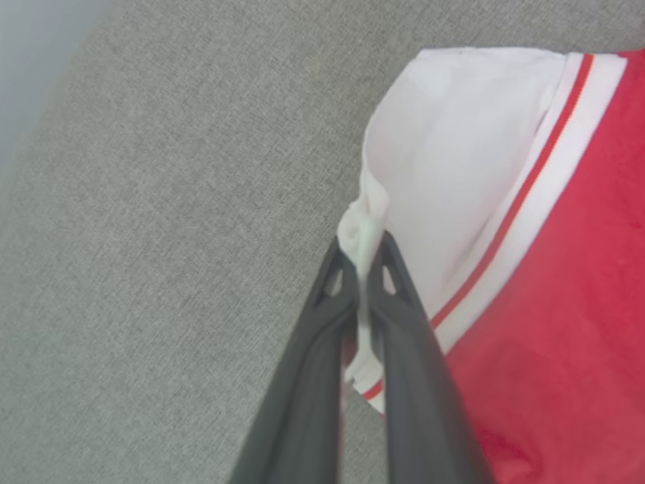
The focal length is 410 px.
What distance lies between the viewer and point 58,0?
0.338m

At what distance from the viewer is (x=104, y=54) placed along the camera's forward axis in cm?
22.5

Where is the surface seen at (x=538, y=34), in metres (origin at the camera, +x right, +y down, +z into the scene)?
(0.086, -0.083, 0.144)

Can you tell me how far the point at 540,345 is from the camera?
0.149 meters

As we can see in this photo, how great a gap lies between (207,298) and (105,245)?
0.214ft

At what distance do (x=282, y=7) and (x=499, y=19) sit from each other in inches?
3.87

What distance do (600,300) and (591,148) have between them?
0.060 m

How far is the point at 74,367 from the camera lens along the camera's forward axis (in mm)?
229

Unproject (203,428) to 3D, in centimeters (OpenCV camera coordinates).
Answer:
(-5.4, 8.6, 20.2)

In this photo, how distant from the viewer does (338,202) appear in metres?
0.174

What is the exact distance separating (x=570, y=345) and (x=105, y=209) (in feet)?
0.740

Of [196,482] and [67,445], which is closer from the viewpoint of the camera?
[196,482]

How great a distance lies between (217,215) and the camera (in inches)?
7.70

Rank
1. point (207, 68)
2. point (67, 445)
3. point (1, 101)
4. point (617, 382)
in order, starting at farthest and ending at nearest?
1. point (1, 101)
2. point (67, 445)
3. point (207, 68)
4. point (617, 382)

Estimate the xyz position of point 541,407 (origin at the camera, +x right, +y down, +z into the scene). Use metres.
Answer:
(0.086, 0.066, 0.151)

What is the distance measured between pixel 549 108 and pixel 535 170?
2.5cm

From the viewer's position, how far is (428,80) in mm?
156

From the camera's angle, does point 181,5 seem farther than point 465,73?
Yes

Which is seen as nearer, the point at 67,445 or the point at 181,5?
the point at 181,5

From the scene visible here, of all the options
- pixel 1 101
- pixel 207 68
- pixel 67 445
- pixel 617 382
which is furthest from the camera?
pixel 1 101

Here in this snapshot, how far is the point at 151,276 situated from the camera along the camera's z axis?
0.209m

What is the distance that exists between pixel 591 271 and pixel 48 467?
0.949ft

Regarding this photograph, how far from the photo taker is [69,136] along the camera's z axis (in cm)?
23.3
